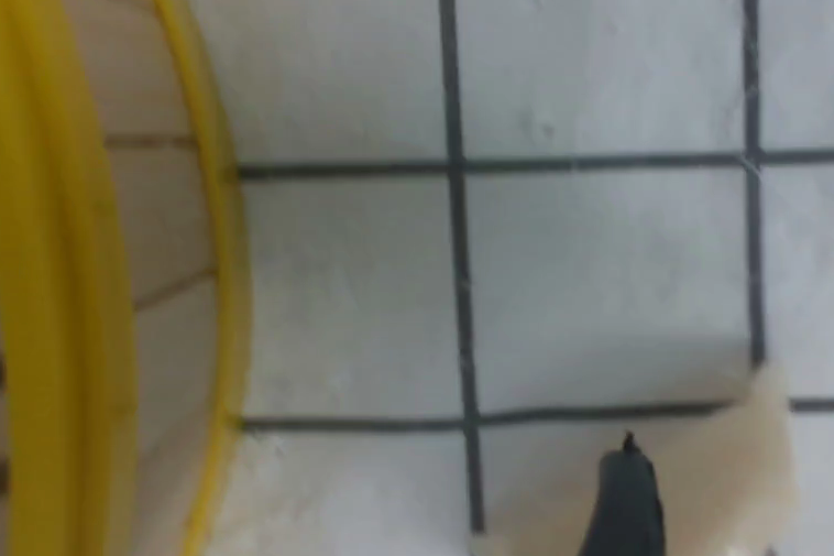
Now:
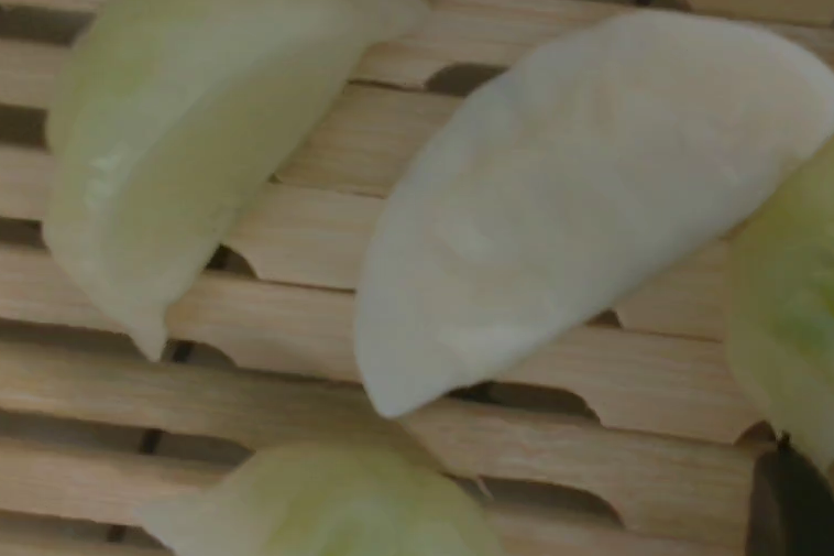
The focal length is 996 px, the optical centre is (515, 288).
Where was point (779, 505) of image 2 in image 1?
on the gripper
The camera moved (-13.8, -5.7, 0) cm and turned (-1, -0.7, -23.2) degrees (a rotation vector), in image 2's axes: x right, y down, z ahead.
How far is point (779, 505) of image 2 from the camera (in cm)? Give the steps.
Match in image 1: it moves with the camera, so can't triangulate
Estimated depth ≈ 9.7 cm
